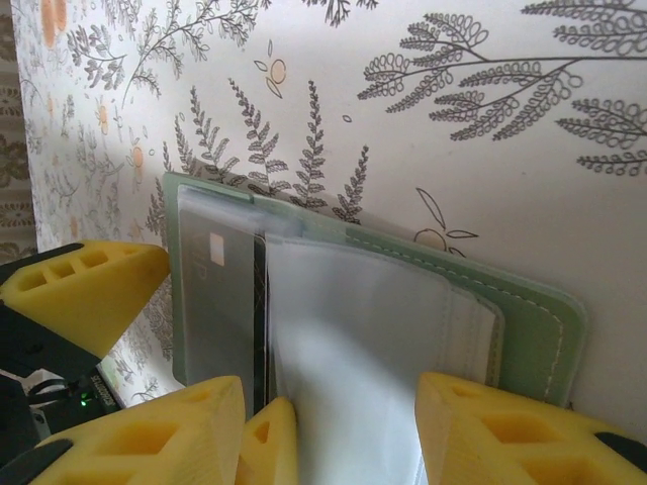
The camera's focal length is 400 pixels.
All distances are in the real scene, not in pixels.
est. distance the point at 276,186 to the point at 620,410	10.5 cm
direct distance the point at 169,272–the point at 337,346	11.3 cm
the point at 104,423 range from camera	6.9 cm
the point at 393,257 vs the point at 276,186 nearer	the point at 393,257
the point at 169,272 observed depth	19.0 cm
